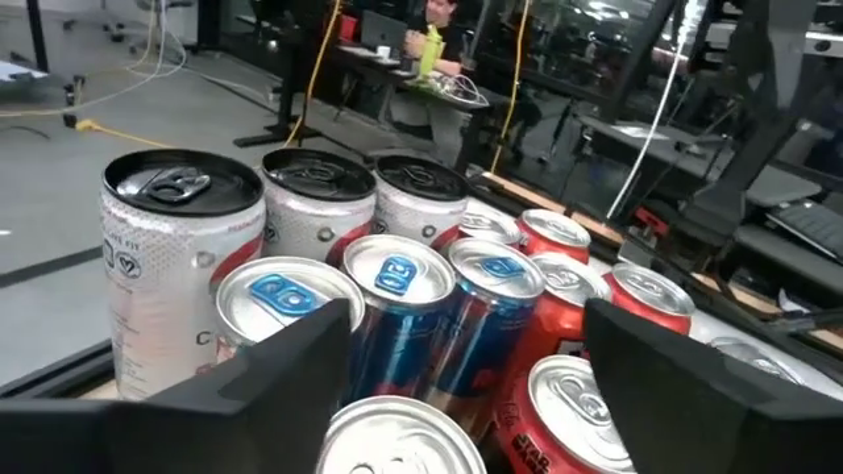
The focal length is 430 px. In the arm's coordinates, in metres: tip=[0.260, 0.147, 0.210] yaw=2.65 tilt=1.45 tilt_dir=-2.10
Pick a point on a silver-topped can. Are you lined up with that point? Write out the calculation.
Silver-topped can: at (394, 441)
Going straight down, the gripper lands at: (408, 450)
Gap right in the picture ≈ -0.005 m
Gap up in the picture ≈ 0.002 m
Picture right, in the arm's axes = (cos(yaw), sin(yaw)) = (cos(2.65), sin(2.65)) = (-0.882, 0.472)
Picture up, in the arm's axes = (-sin(yaw), cos(yaw)) = (-0.472, -0.882)
Move = gap right * picture right + gap up * picture up = -0.005 * (-0.882, 0.472) + 0.002 * (-0.472, -0.882) = (0.003, -0.004) m
New position = tip + move = (0.260, 0.147) + (0.003, -0.004) = (0.263, 0.143) m
Length of the move = sqrt(0.003^2 + (-0.004)^2) = 0.005 m
Lined up (within 0.02 m)? 0.005 < 0.02, so yes
